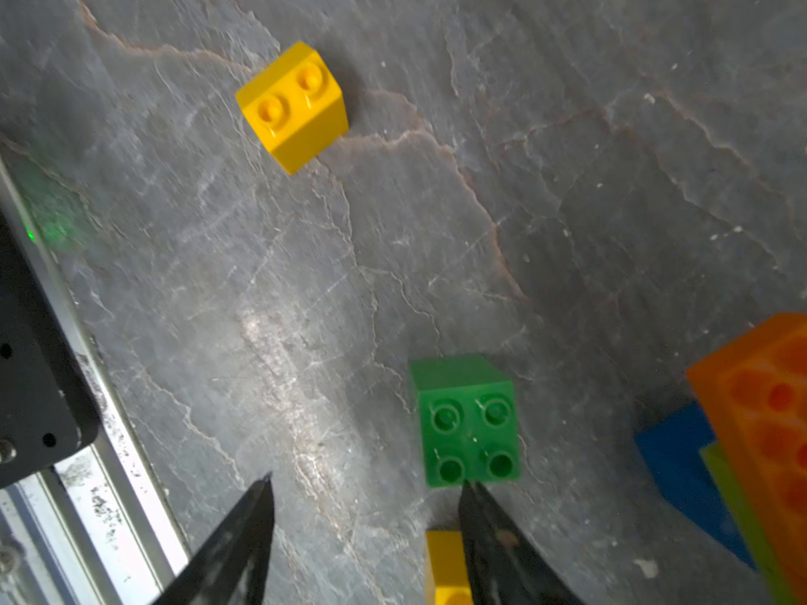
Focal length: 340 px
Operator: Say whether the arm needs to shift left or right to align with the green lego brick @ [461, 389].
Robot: right
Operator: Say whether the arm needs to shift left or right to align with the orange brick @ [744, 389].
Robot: right
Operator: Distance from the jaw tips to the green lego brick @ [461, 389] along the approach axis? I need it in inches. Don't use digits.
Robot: one inch
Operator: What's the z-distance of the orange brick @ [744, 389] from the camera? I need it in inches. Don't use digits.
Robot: three inches
